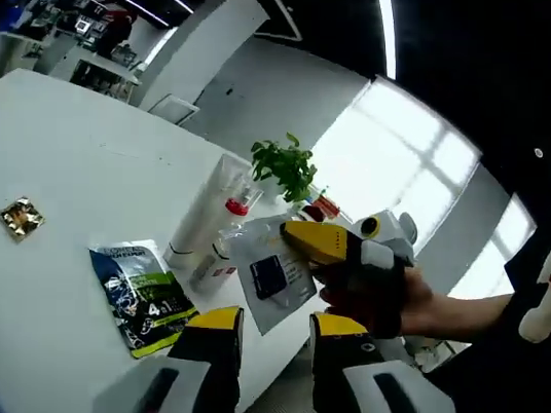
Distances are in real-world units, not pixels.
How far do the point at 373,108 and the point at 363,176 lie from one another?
0.931 meters

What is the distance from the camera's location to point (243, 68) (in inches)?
121.29

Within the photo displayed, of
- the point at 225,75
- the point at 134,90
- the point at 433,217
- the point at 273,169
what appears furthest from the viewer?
the point at 225,75

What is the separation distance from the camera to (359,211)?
7.867 ft

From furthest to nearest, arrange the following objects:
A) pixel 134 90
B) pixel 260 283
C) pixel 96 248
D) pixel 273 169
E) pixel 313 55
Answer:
pixel 313 55, pixel 134 90, pixel 273 169, pixel 96 248, pixel 260 283

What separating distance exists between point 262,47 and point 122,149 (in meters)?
3.652

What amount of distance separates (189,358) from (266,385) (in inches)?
9.45

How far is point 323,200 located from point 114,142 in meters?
1.559

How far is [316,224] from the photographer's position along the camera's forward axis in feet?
0.502

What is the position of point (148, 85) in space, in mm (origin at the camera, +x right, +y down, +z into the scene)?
(-1596, -1548, 2090)

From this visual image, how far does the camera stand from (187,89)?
251.0 cm

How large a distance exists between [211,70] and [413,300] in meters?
3.268

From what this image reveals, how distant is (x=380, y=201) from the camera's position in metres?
2.305

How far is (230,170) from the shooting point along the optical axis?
265 millimetres

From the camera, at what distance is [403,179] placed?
2205 mm

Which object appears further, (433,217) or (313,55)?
(313,55)

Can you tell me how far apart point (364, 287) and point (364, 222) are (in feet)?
0.330

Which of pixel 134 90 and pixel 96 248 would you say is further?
pixel 134 90

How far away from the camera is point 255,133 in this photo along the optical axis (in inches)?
114.49

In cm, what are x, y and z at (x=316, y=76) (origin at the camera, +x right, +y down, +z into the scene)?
(57.7, -186.6, 267.2)

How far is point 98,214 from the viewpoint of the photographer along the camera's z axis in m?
0.254

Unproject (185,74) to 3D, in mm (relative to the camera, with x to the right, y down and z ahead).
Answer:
(-1178, -1757, 2304)

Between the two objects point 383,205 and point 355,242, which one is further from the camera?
point 383,205
